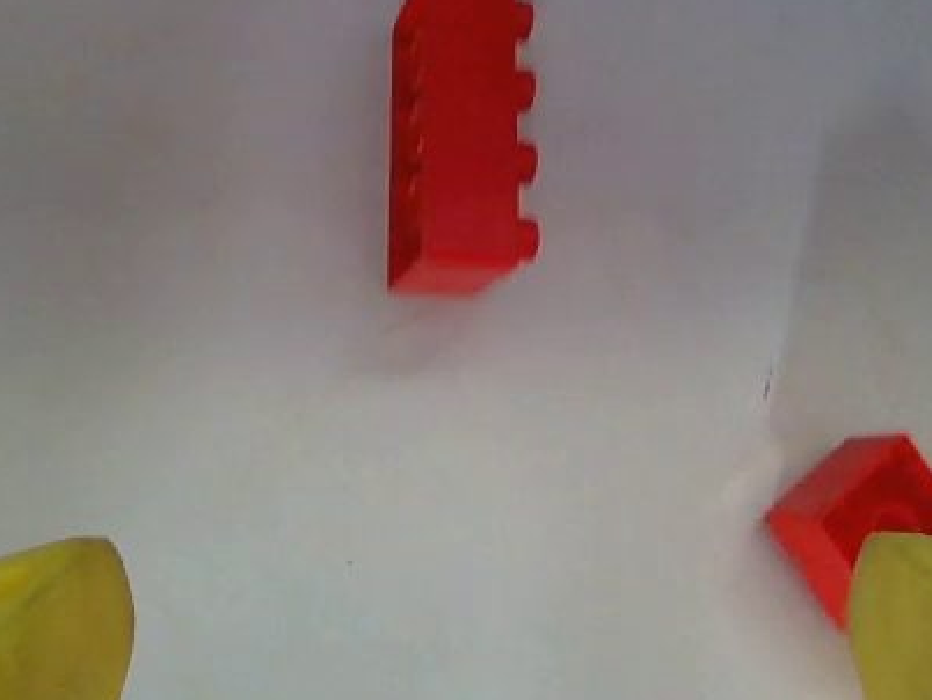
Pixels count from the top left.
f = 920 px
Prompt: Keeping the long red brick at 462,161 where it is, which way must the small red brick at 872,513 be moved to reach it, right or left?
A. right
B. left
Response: B

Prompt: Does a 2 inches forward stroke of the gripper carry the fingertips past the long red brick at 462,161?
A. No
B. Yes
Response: A

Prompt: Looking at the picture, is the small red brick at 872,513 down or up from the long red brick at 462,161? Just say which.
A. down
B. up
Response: A

